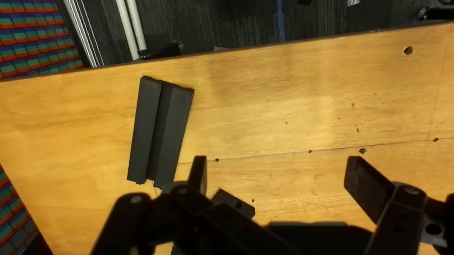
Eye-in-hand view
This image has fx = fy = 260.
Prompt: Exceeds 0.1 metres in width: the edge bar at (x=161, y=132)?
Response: no

